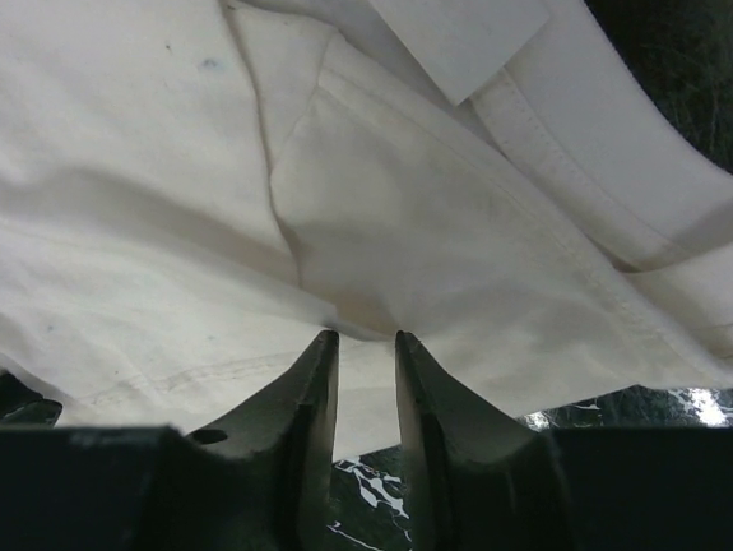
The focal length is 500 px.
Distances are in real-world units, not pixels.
Distance between the point at <448, 324> and the point at <343, 68> please
The distance from the point at <448, 324> to the point at <343, 68> is 77 mm.
Tell me the distance between the camera and the point at <448, 324>.
The camera sees the point at <448, 324> at a depth of 149 mm.
How far away from the viewer does the point at <58, 156> sit?
The camera is separated from the point at <58, 156> by 150 mm.
what is distance of the point at <274, 291> to the camera
From where the picture was taken, the point at <274, 291> is about 156 mm away.
How far is the point at <8, 119> beyond the point at <343, 68> as seen from the camera?
The range offset of the point at <8, 119> beyond the point at <343, 68> is 32 mm.
